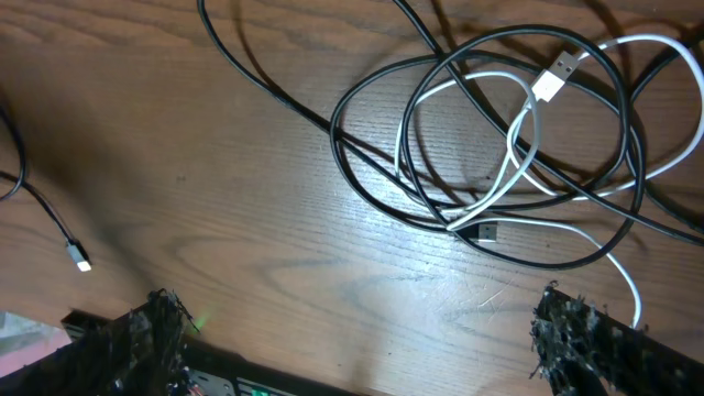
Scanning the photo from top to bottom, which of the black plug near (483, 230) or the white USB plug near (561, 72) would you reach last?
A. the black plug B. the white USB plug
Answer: A. the black plug
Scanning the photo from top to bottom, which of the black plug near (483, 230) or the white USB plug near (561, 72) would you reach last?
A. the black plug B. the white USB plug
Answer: A. the black plug
